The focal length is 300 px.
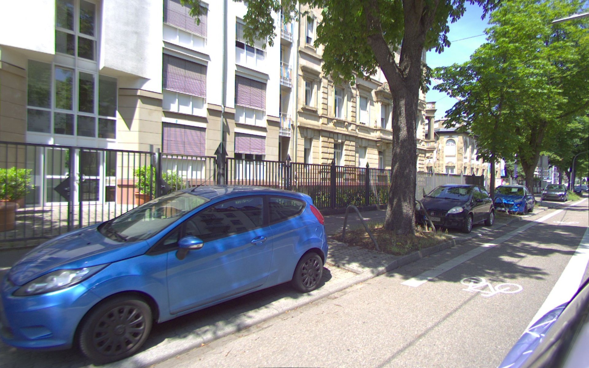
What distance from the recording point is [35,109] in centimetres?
1141

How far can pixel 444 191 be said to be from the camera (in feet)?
38.4

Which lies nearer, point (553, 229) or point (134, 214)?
point (134, 214)

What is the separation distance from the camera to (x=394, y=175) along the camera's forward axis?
7.68 meters

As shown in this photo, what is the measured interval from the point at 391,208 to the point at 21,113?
12675 millimetres

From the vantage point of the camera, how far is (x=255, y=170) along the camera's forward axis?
56.4 feet

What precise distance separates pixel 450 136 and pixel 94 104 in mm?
40489

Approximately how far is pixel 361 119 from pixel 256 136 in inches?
424

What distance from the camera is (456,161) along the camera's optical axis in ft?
132

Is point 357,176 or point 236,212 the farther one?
point 357,176

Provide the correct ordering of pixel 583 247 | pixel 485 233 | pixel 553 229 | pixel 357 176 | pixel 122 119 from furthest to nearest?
pixel 357 176 → pixel 122 119 → pixel 553 229 → pixel 485 233 → pixel 583 247

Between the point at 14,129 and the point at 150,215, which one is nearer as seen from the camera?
the point at 150,215

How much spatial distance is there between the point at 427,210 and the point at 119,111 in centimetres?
1230

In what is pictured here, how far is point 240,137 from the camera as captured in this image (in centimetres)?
1632

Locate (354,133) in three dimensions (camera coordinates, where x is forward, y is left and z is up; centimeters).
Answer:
(2289, -479, 341)

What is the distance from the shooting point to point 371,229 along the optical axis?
312 inches

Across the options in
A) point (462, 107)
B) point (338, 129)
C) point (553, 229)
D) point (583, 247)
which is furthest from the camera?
point (338, 129)

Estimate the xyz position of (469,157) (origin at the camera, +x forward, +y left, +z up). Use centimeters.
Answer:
(4184, -2454, 310)

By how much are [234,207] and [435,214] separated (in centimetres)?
722

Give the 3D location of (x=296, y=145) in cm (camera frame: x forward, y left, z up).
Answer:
(1922, -35, 211)

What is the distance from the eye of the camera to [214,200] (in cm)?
355

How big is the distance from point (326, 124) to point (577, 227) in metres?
13.8

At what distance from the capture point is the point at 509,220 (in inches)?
486
